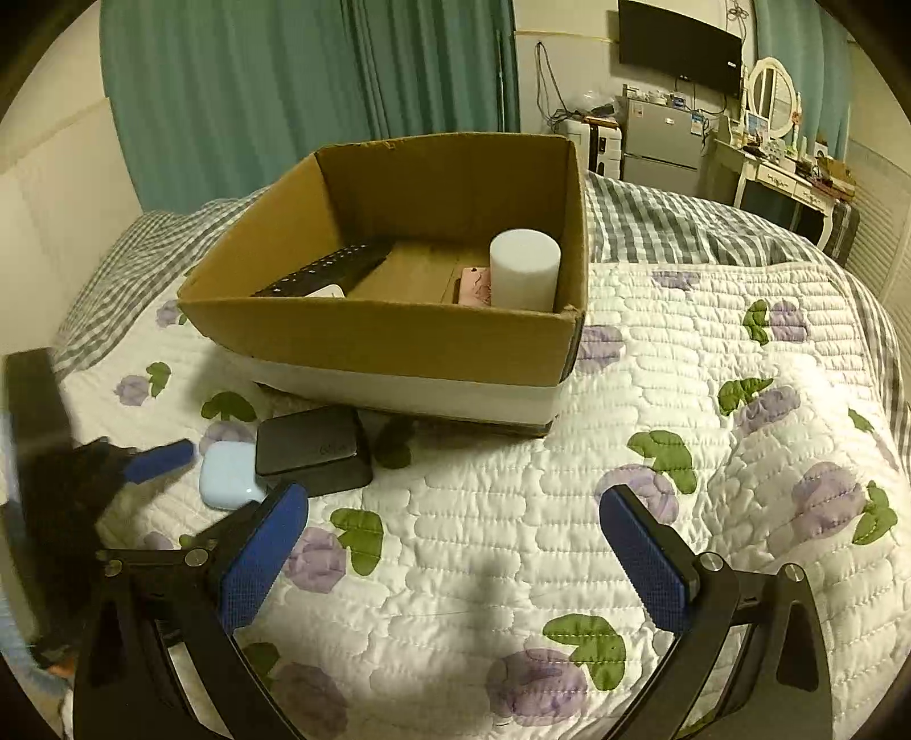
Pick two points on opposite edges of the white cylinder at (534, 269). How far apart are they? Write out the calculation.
Real size ≈ 3.0 cm
Opposite edges: (490, 266), (559, 272)
Apparent size = sqrt((559 - 490)^2 + (272 - 266)^2) = 69 px
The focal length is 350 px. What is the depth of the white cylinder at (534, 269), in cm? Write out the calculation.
Depth = focal length * real size / apparent size = 350 * 3.0 / 69 = 15.2 cm
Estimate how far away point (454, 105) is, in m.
1.56
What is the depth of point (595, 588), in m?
0.14
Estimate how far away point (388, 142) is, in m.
0.23
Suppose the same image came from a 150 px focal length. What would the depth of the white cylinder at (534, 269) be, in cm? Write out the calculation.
Depth = focal length * real size / apparent size = 150 * 3.0 / 69 = 6.5 cm
